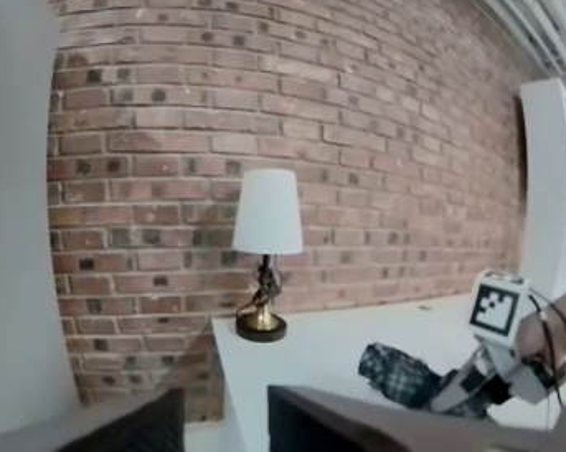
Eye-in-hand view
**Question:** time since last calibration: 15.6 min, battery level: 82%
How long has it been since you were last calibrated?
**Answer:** 15.6 minutes

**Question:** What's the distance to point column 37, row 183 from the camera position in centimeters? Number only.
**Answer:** 33.8

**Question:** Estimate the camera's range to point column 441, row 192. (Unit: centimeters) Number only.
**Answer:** 93.5

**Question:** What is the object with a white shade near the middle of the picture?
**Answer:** It is a table lamp with a dark, round base.

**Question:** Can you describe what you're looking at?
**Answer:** I see a table lamp on a white surface in front of a brick wall, with a dark plaid item and a gripper-like device carrying a black-and-white square marker on the right.

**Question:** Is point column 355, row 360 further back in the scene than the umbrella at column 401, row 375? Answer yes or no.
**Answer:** Yes.

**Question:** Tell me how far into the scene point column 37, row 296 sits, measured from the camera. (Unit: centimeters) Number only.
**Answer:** 31.0

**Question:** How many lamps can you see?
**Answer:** One lamp

